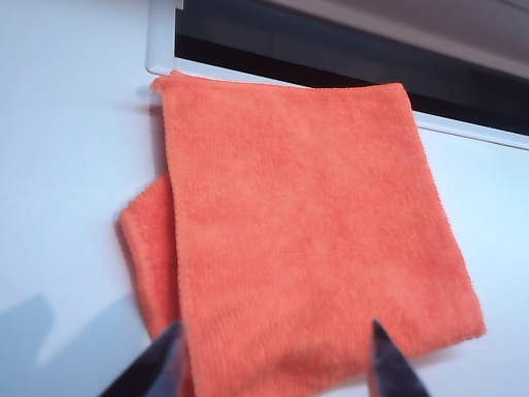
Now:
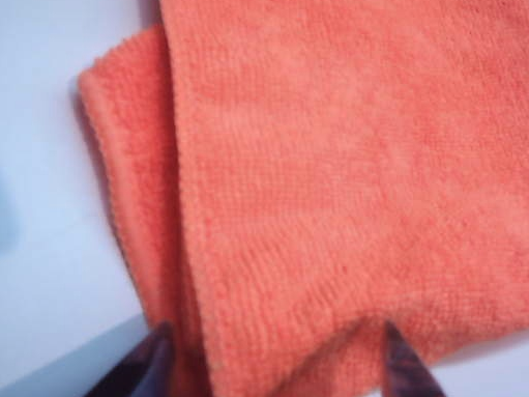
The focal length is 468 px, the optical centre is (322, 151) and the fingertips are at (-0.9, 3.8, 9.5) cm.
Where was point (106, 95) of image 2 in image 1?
[136, 225]
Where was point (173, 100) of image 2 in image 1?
[174, 224]
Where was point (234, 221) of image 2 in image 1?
[210, 298]
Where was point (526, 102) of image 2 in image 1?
[412, 202]
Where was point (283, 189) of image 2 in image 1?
[240, 275]
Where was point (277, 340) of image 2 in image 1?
[232, 368]
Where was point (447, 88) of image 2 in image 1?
[357, 195]
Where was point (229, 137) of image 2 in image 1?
[207, 245]
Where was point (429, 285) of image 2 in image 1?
[327, 333]
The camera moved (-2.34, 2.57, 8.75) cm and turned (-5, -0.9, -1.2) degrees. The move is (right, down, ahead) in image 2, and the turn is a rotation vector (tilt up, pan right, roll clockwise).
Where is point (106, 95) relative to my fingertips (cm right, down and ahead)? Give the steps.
Match in image 1: (136, 225)
Lens distortion: small
Without the rotation = (136, 225) rotated by (5, 0.9, 1.2) degrees = (145, 180)
Parallax in y = 180 - 95 = 85 px
Pixels from centre = 180 - 151 = 29 px
Depth = (focal length × move down - pixels from centre × move ahead) / parallax = (468 × 2.57 - 29 × 8.75) / 85 = (1202.76 - 253.75) / 85 = 949.01 / 85 = 11.2 cm
Right of the camera = (x - centre x) × depth / focal length = (106 - 322) × 11.2 / 468 = -5.2 cm
Down from the camera = (y - centre y) × depth / focal length = (95 - 151) × 11.2 / 468 = -1.3 cm
Offset = (right, down, depth) - fingertips = (-5.2, -1.3, 11.2) - (-0.9, 3.8, 9.5) = (-4.3, -5.1, 1.7) cm
Between the fingers? no
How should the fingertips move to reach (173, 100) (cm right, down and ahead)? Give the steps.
Match in image 1: (174, 224)
Lens distortion: small
Without the rotation = (174, 224) rotated by (5, 0.9, 1.2) degrees = (182, 179)
Parallax in y = 179 - 100 = 79 px
Pixels from centre = 179 - 151 = 28 px
Depth = (focal length × move down - pixels from centre × move ahead) / parallax = (468 × 2.57 - 28 × 8.75) / 79 = (1202.76 - 245) / 79 = 957.76 / 79 = 12.1 cm
Right of the camera = (x - centre x) × depth / focal length = (173 - 322) × 12.1 / 468 = -3.9 cm
Down from the camera = (y - centre y) × depth / focal length = (100 - 151) × 12.1 / 468 = -1.3 cm
Offset = (right, down, depth) - fingertips = (-3.9, -1.3, 12.1) - (-0.9, 3.8, 9.5) = (-3.0, -5.1, 2.6) cm
Between the fingers? no
